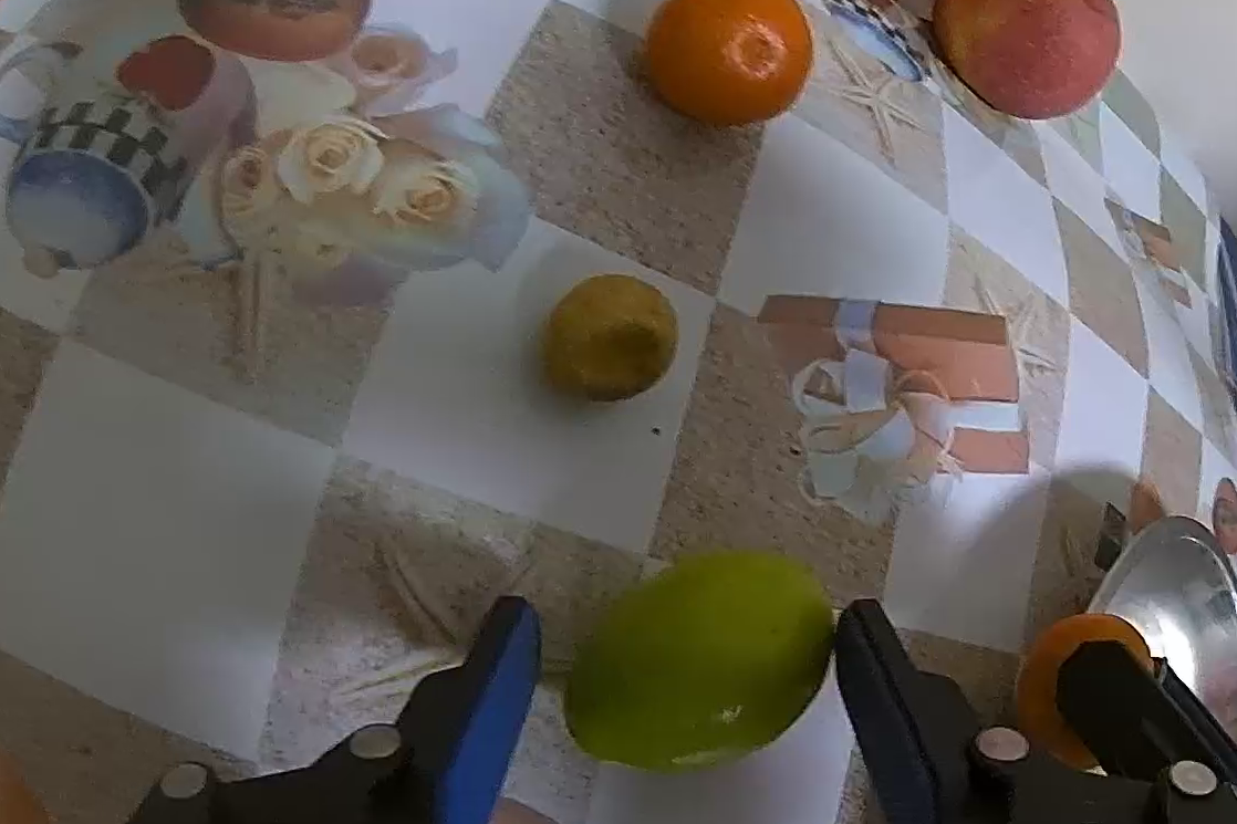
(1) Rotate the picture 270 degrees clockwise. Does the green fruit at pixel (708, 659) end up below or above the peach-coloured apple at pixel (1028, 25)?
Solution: below
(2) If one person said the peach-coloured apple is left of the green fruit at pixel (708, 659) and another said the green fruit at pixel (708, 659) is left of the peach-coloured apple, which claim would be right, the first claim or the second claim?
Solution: the second claim
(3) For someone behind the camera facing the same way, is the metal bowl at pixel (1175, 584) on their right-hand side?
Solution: yes
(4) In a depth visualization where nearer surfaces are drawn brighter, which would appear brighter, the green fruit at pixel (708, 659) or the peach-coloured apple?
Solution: the green fruit
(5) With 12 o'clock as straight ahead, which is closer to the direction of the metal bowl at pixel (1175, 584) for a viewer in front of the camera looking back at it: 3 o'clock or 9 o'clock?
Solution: 9 o'clock
